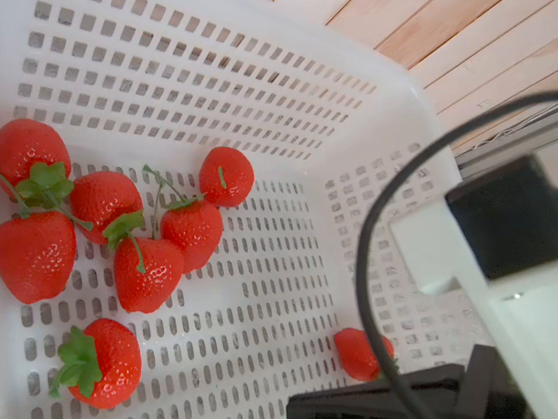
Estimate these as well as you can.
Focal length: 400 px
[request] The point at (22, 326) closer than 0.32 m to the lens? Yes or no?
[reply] Yes.
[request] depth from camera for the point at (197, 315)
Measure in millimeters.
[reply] Approx. 237 mm.
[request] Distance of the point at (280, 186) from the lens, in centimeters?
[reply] Approx. 34 cm.
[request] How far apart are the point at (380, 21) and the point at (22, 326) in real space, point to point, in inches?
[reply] Approx. 15 in.
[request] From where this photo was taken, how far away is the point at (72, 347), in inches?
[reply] Approx. 6 in.
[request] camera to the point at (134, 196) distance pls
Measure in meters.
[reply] Approx. 0.20 m.
